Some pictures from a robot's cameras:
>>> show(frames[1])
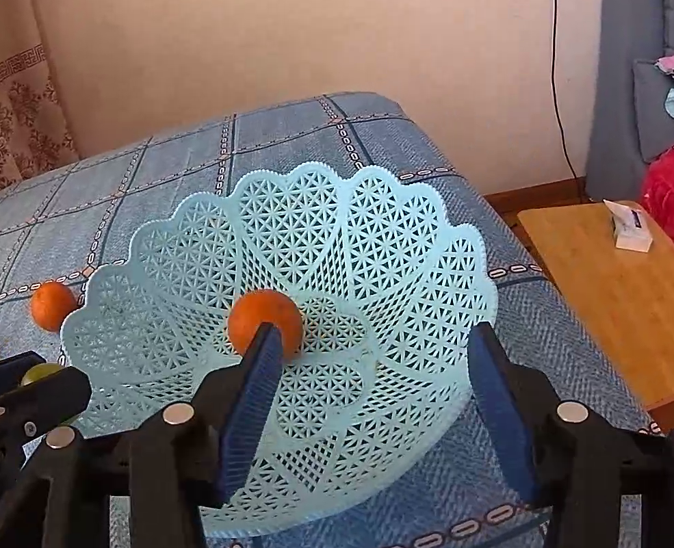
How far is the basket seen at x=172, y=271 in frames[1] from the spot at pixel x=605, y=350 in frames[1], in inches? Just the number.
28.7
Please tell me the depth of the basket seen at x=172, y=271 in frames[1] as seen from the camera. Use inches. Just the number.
10.0
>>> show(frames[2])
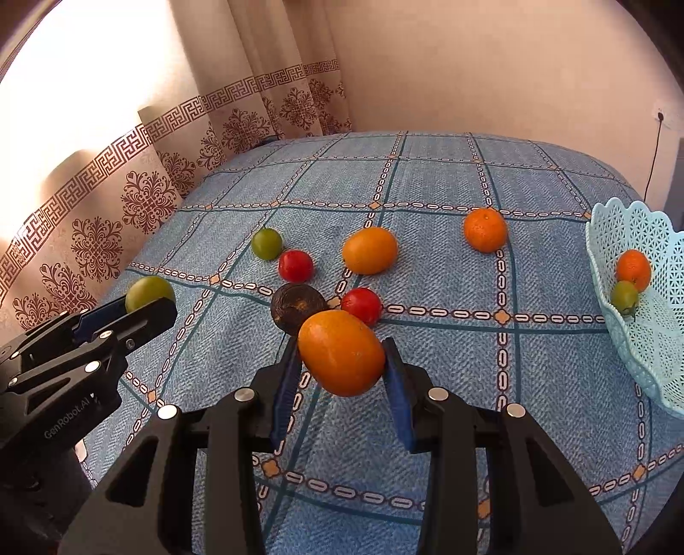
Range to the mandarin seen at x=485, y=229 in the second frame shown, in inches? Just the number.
7.3
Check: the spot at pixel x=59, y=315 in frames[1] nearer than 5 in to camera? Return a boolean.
False
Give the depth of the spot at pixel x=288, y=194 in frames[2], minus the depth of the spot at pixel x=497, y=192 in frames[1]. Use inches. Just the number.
-42.4
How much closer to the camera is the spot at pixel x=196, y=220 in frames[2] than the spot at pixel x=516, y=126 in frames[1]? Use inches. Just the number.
35.2
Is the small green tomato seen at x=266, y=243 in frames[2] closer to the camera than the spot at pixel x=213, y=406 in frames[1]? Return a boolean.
False
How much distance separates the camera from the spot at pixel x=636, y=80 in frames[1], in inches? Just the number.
36.9
